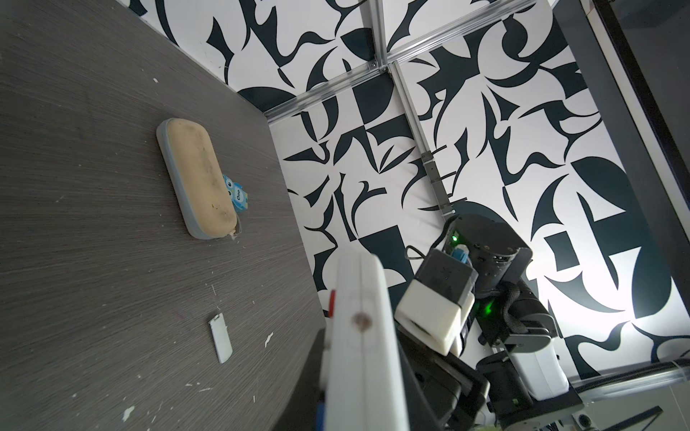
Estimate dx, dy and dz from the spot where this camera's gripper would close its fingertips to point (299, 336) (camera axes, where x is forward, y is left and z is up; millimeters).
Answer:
(466, 124, -232)

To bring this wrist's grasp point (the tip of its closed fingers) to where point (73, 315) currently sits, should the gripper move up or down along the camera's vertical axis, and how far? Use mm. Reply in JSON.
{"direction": "down", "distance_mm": 41}

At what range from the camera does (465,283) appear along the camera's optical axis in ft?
0.442

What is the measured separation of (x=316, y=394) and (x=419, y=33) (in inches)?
34.89

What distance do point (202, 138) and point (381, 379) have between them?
43.0 cm

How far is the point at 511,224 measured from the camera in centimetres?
70.9

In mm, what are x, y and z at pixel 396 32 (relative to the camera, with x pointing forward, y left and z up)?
(704, -125, 473)

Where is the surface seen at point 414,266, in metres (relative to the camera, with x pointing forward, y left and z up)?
(0.749, -0.189, -0.176)

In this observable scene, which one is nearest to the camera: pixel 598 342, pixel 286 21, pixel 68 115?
pixel 68 115

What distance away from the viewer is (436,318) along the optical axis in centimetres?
12.9

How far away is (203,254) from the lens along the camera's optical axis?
0.372 m

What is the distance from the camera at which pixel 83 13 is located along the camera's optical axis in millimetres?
313

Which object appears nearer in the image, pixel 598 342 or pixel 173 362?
pixel 173 362

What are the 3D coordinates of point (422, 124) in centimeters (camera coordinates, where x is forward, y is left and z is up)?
(76.8, -21.7, 24.4)

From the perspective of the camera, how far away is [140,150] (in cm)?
32.8

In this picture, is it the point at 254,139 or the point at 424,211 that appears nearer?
the point at 254,139

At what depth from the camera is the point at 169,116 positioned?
15.58 inches

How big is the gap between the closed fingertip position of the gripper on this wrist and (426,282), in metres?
0.063

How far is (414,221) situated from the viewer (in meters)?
0.757

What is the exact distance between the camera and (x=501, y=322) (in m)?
0.245

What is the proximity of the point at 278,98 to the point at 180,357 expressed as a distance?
27.93 inches

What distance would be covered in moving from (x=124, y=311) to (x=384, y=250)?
0.620 metres

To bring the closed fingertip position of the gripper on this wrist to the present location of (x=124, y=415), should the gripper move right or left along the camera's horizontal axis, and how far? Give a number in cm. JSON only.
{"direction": "left", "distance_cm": 21.6}

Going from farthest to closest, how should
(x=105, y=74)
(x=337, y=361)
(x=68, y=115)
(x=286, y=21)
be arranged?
(x=286, y=21)
(x=105, y=74)
(x=68, y=115)
(x=337, y=361)

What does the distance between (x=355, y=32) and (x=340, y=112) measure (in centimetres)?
22.4

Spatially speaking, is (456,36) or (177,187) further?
(456,36)

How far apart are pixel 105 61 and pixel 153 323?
0.325m
